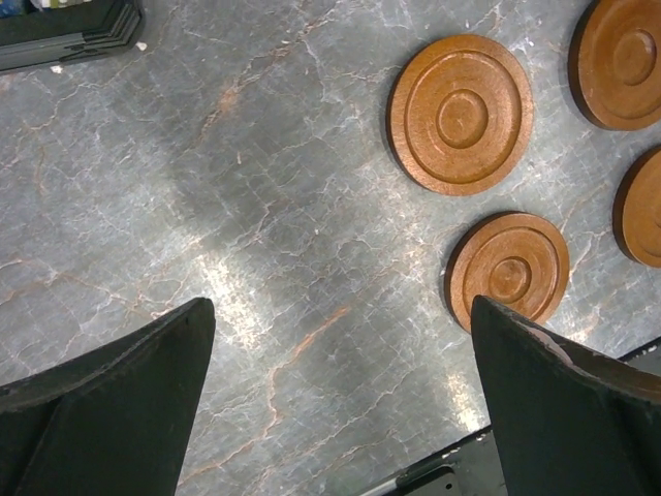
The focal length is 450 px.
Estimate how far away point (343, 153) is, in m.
0.308
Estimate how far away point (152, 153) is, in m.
0.278
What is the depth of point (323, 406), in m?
0.355
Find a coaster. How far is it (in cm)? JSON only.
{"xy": [462, 100], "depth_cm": 31.3}
